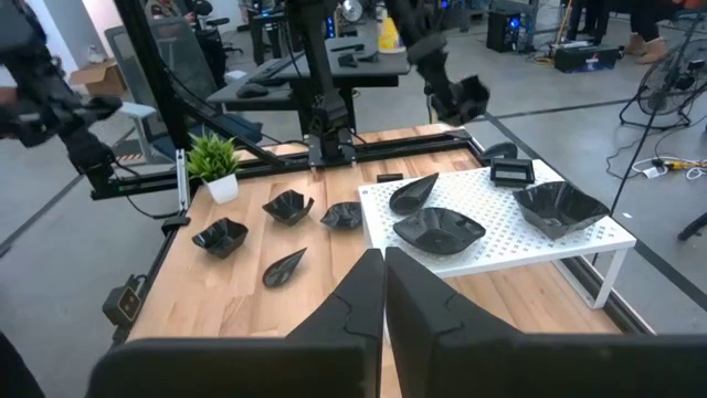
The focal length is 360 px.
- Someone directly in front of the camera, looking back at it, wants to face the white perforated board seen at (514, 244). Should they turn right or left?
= left
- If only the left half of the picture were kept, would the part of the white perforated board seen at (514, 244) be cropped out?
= yes
